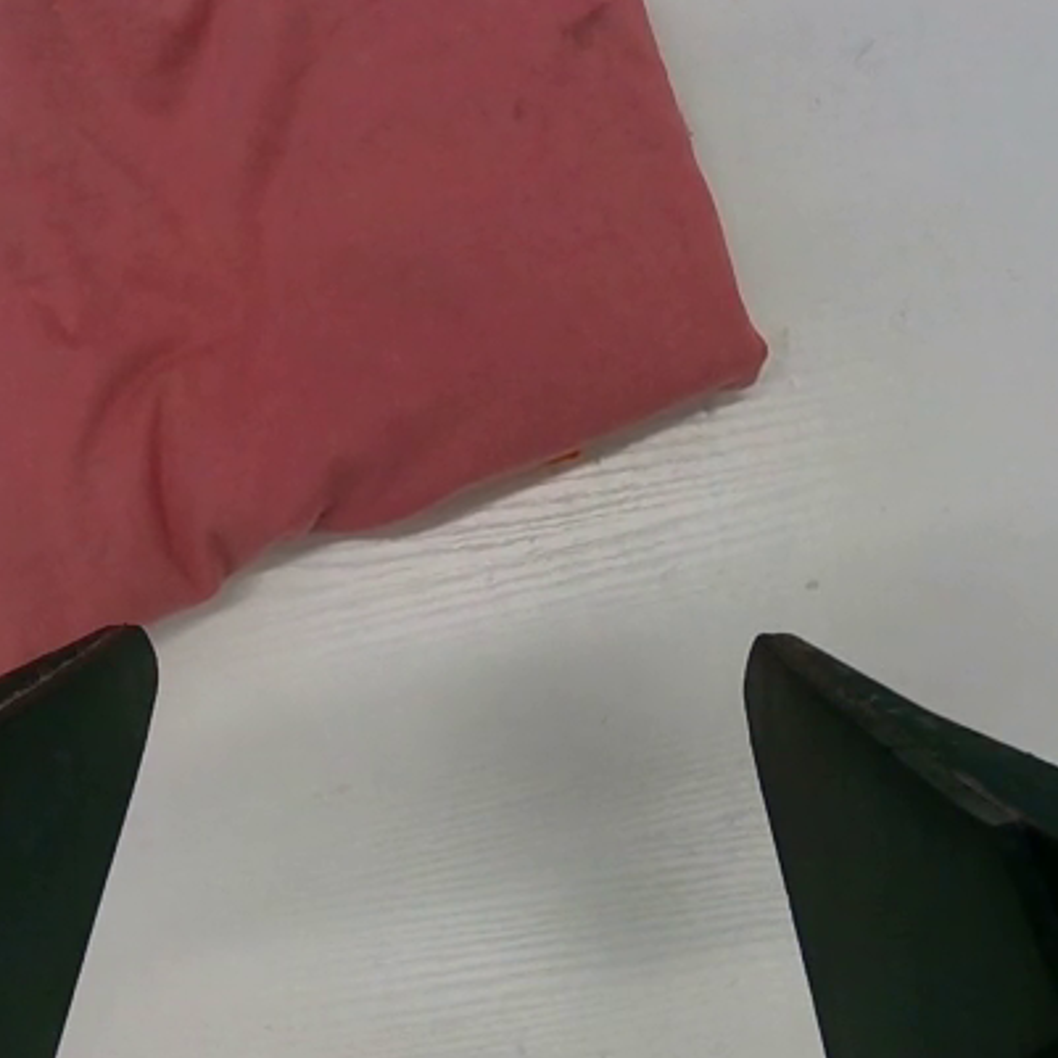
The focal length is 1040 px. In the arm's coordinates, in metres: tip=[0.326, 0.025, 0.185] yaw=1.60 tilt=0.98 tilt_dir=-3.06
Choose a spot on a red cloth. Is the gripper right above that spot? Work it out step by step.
Red cloth: pixel (170, 249)
Spot straight below the gripper: (513, 644)
Offset right in the image ≈ -0.100 m
Offset up in the image ≈ 0.114 m
Image right, in the arm's axes = (cos(yaw), sin(yaw)) = (cos(1.60), sin(1.60)) = (-0.029, 1.000)
Image up, in the arm's axes = (-sin(yaw), cos(yaw)) = (-1.000, -0.029)
Move = offset right × image right + offset up × image up = -0.100 × (-0.029, 1.000) + 0.114 × (-1.000, -0.029) = (-0.111, -0.103) m
Target = tip + move = (0.326, 0.025) + (-0.111, -0.103) = (0.215, -0.078) m
Length of the move = √((-0.111)² + (-0.103)²) = 0.151 m
Lined up (within 0.02 m)? 0.151 ≥ 0.02, so no
